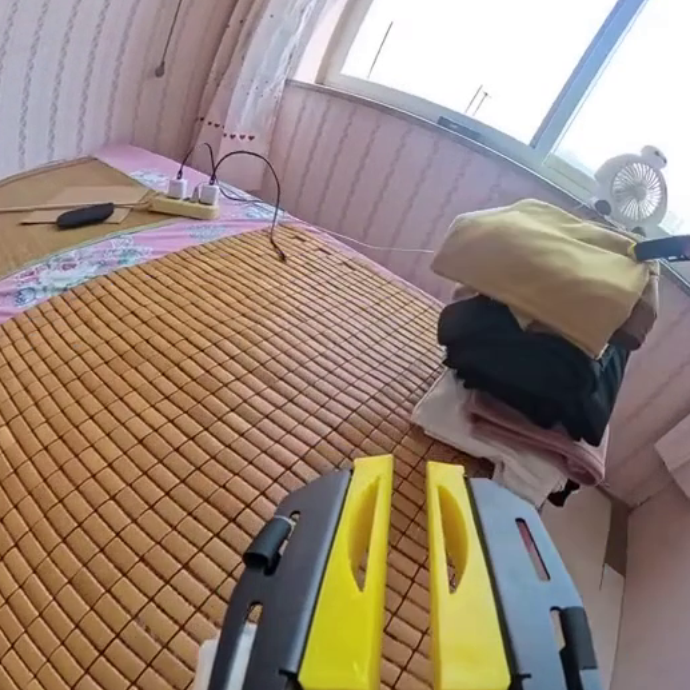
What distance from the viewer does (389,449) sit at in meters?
0.712

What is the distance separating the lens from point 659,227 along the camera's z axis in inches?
48.89

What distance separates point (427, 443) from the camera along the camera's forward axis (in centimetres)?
72.7

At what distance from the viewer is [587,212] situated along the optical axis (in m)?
1.357
